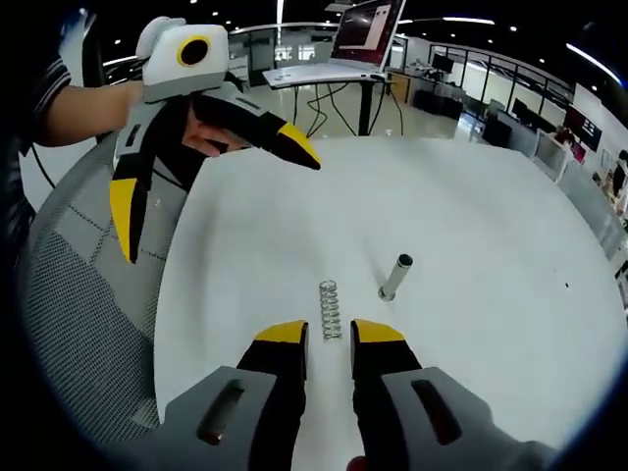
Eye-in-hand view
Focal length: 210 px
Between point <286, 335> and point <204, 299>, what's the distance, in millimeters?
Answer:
132 millimeters
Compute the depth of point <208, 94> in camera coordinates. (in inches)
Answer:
5 inches
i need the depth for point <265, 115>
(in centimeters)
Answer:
15 centimeters
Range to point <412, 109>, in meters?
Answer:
3.58 meters
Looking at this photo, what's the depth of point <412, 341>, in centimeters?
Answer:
15 centimeters
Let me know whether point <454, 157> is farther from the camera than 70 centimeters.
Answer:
no
